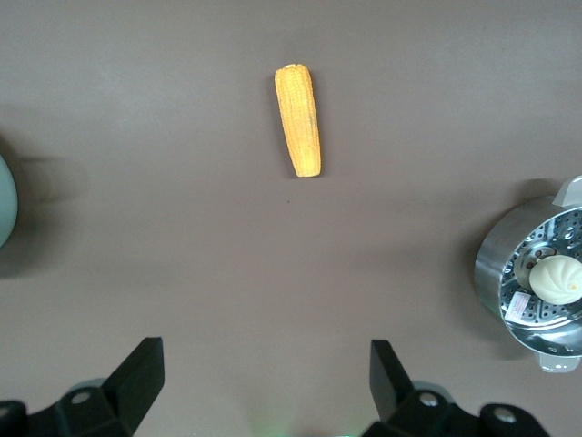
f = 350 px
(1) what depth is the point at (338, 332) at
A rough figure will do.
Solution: Its depth is about 24 inches.
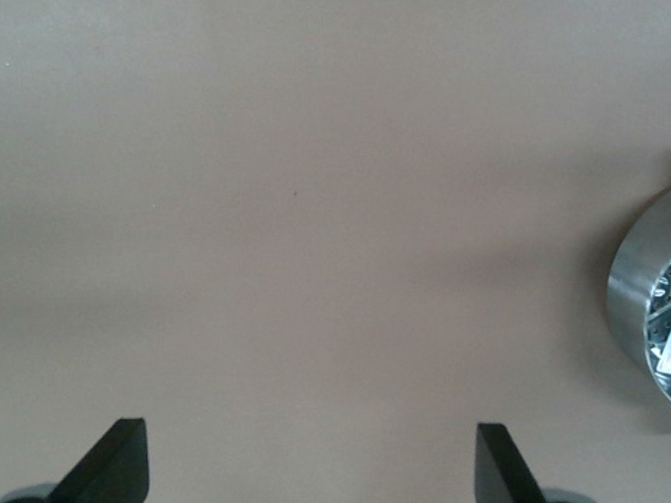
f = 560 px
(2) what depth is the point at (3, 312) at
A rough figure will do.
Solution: Its depth is about 22 inches.
